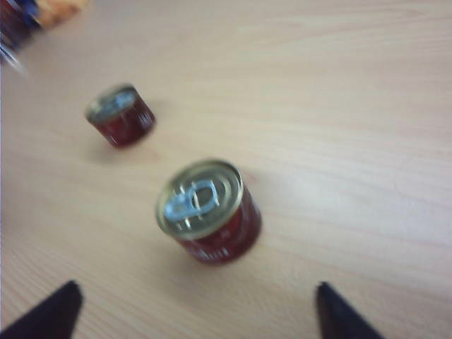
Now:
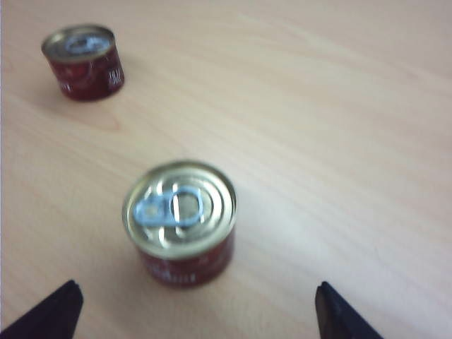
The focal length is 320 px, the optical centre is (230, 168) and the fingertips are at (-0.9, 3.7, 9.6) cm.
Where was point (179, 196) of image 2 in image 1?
[197, 191]
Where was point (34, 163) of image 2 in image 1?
[100, 204]
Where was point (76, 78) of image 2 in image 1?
[117, 132]
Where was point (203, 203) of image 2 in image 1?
[217, 190]
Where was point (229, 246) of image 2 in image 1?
[248, 218]
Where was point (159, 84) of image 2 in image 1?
[182, 113]
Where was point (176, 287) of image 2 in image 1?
[218, 264]
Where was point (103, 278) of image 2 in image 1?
[163, 272]
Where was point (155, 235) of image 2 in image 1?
[184, 226]
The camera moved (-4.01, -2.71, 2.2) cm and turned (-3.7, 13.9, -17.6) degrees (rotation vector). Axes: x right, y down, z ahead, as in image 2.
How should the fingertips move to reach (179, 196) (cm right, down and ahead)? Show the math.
In image 1: (197, 191)
Lens distortion: small
With the camera's turn undone = (197, 191) rotated by (3.7, -13.9, 17.6) degrees = (114, 147)
Shift in x = 114 - 179 = -65 px
Pixels from centre = 114 - 230 = -116 px
Depth = (focal length × move right - pixels from centre × move ahead) / shift = (320 × (-4.01) - (-116) × 2.2) / (-65) = (-1283.2 - (-255.2)) / (-65) = -1028 / (-65) = 15.8 cm
Right of the camera = (x - centre x) × depth / focal length = (179 - 230) × 15.8 / 320 = -2.5 cm
Down from the camera = (y - centre y) × depth / focal length = (196 - 168) × 15.8 / 320 = 1.4 cm
From the fingertips = (right, down, depth) - fingertips = (-2.5, 1.4, 15.8) - (-0.9, 3.7, 9.6) = (-1.6, -2.3, 6.2) cm
Is that point where the fingertips would close? no
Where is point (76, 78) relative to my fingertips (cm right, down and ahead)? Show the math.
In image 1: (117, 132)
Lens distortion: small
With the camera's turn undone = (117, 132) rotated by (3.7, -13.9, 17.6) degrees = (41, 55)
Shift in x = 41 - 76 = -35 px
Pixels from centre = 41 - 230 = -189 px
Depth = (focal length × move right - pixels from centre × move ahead) / shift = (320 × (-4.01) - (-189) × 2.2) / (-35) = (-1283.2 - (-415.8)) / (-35) = -867.4 / (-35) = 24.8 cm
Right of the camera ≈ -11.7 cm
Down from the camera ≈ -6.9 cm
From the fingertips = (right, down, depth) - fingertips = (-11.7, -6.9, 24.8) - (-0.9, 3.7, 9.6) = (-10.8, -10.6, 15.2) cm
Is that point where the fingertips would close? no
